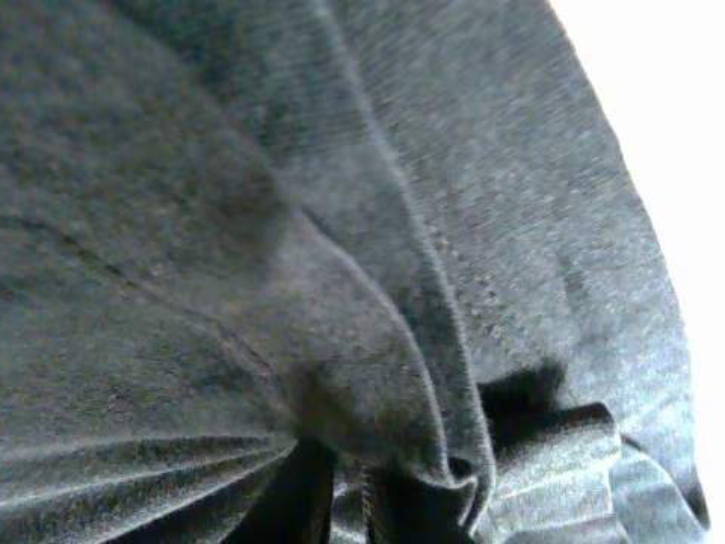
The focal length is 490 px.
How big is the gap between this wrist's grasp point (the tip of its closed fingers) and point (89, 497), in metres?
0.056

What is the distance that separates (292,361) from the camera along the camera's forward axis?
0.092 metres

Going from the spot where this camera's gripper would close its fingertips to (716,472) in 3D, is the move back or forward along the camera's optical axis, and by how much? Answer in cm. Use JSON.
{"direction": "forward", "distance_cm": 4.0}

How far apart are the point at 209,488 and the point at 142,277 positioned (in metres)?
0.050

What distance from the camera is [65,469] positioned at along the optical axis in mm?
95

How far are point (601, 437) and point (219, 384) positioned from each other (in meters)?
0.079

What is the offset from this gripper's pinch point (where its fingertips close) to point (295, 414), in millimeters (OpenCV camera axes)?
(-10, -7, 0)

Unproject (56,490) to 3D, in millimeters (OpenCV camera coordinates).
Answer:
(-63, 45, 98)

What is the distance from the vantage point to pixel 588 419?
0.105 meters

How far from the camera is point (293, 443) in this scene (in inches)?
3.88

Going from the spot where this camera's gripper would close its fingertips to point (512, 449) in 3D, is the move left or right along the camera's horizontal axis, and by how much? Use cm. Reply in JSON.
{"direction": "right", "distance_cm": 3.5}

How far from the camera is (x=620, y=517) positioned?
13.2 centimetres

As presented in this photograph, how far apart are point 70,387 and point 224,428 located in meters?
0.030

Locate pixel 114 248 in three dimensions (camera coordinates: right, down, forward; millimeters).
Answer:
(-42, -4, 82)

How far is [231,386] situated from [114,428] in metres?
0.025

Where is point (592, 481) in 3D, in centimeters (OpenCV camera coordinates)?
(5.5, 5.0, 11.8)

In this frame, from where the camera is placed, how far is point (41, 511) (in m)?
0.101

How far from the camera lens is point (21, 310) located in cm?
8.2

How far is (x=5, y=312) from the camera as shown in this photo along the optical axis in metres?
0.082

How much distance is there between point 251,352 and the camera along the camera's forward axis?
0.304ft
